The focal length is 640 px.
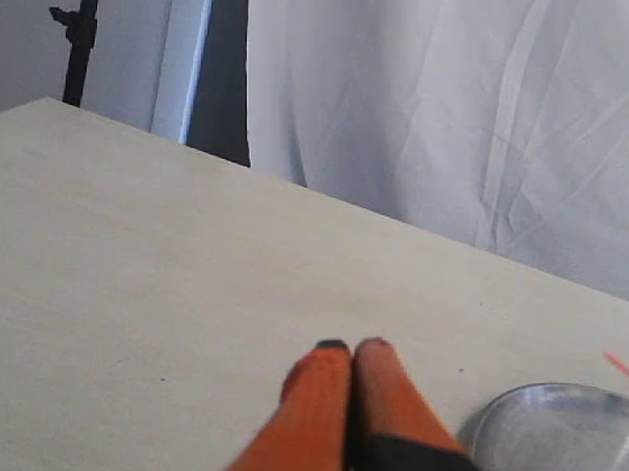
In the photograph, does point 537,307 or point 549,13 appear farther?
point 549,13

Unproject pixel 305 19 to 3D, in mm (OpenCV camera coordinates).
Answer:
(-11, -268, 793)

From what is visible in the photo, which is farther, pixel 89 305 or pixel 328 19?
pixel 328 19

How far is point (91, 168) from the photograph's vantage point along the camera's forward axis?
2.054ft

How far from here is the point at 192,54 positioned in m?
0.940

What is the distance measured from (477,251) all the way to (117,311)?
39.5 cm

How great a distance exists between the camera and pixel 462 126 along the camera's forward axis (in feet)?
2.555

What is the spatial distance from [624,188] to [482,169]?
16.9 centimetres

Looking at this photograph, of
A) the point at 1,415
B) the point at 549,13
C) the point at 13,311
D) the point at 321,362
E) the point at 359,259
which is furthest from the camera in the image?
the point at 549,13

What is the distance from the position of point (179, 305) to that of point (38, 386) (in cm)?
11.7

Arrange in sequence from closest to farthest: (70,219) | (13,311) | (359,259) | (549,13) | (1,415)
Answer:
(1,415), (13,311), (70,219), (359,259), (549,13)

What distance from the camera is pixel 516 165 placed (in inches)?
31.01

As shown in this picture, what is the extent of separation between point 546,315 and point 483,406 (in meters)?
0.181

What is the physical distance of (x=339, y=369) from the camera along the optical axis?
0.334 ft

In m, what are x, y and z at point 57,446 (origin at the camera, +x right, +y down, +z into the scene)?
(-0.132, 0.108, 0.346)

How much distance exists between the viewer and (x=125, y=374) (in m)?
0.401

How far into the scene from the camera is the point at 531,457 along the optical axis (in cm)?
42.4

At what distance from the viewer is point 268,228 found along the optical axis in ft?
2.002

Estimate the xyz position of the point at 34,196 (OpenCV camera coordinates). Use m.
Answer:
(-0.232, -0.033, 0.554)

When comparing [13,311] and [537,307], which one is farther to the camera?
[537,307]

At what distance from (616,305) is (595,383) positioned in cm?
17.6

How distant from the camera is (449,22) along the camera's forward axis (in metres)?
0.728

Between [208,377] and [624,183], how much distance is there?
0.580 meters
